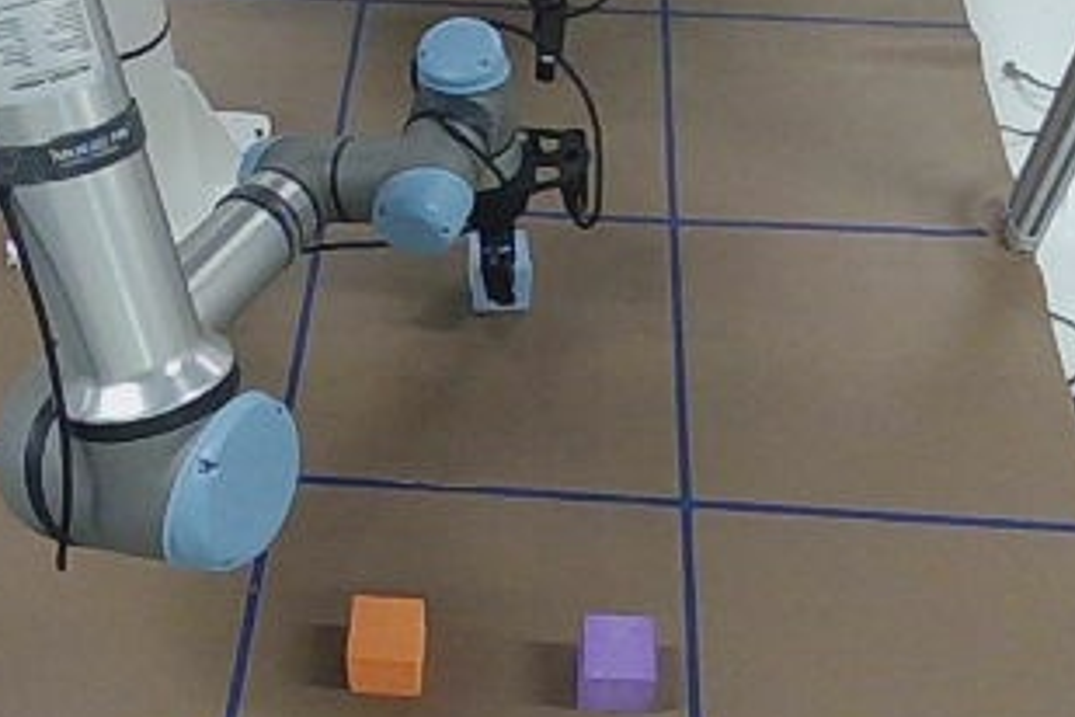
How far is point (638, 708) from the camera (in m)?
1.10
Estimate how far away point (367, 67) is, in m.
1.61
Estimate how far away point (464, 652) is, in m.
1.14
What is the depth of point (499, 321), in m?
1.36
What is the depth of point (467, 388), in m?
1.31
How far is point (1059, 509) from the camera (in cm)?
122.5
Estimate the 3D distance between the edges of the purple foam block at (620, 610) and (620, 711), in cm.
8.7
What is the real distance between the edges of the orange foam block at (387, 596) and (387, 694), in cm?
8.6
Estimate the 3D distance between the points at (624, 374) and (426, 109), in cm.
37.0
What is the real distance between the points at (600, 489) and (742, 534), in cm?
14.1
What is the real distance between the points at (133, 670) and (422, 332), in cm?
47.1
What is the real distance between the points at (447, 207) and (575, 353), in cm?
32.8
